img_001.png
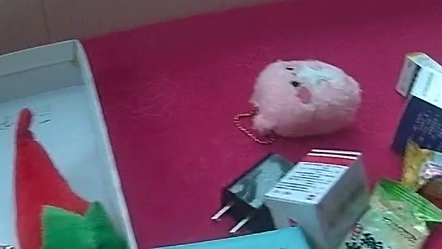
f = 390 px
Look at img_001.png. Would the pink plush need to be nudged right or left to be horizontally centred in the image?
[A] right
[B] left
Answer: B
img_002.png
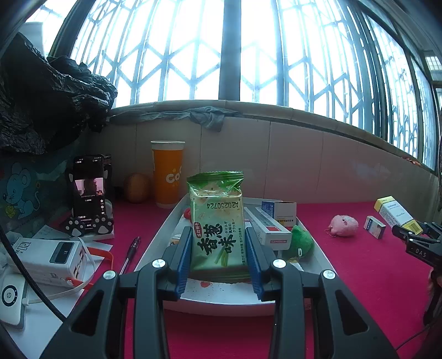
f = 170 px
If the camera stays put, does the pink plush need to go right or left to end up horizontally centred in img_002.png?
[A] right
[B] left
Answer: B
